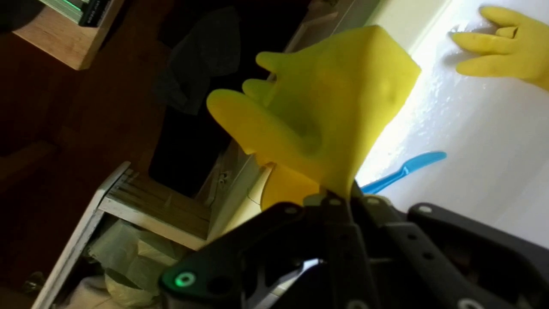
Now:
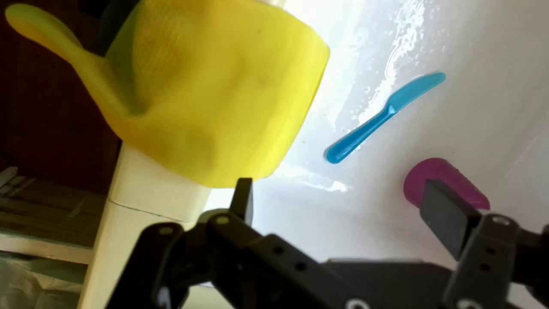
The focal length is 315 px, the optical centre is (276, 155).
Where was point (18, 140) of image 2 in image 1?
[69, 132]
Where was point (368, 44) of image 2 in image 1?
[396, 124]
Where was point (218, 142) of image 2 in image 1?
hidden
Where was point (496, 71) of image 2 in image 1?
[483, 157]
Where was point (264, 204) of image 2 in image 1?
hidden
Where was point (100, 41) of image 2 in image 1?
[167, 67]
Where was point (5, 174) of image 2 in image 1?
[123, 166]
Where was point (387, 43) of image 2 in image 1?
[409, 126]
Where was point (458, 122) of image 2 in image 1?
[451, 189]
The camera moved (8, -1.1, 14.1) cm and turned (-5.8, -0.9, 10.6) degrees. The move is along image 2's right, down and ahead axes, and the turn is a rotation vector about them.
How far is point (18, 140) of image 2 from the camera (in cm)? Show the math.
In image 1: (69, 132)
Lens distortion: small
Without the rotation = (69, 132) rotated by (5.8, 0.9, -10.6) degrees = (71, 138)
Parallax in x = 71 - 18 = 53 px
Pixels from centre = 71 - 276 = -205 px
Depth = (focal length * move right - pixels from centre * move ahead) / parallax = (315 * 8 - (-205) * 14.1) / 53 = (2520 - (-2890.5)) / 53 = 5410.5 / 53 = 102.1 cm
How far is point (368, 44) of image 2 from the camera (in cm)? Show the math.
In image 1: (396, 124)
Lens distortion: small
Without the rotation = (396, 124) rotated by (5.8, 0.9, -10.6) degrees = (393, 69)
Parallax in x = 393 - 368 = 25 px
Pixels from centre = 393 - 276 = 117 px
Depth = (focal length * move right - pixels from centre * move ahead) / parallax = (315 * 8 - 117 * 14.1) / 25 = (2520 - 1649.7) / 25 = 870.3 / 25 = 34.8 cm
